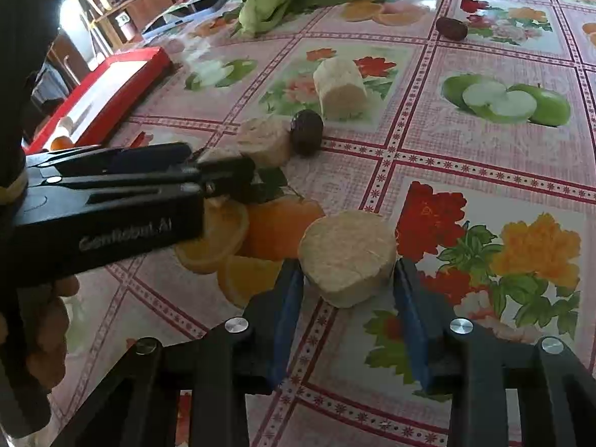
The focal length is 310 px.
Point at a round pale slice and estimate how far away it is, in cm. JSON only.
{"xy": [348, 252], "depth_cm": 11.0}
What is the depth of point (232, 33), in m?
0.308
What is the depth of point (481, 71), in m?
0.190
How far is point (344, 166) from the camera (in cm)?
16.5
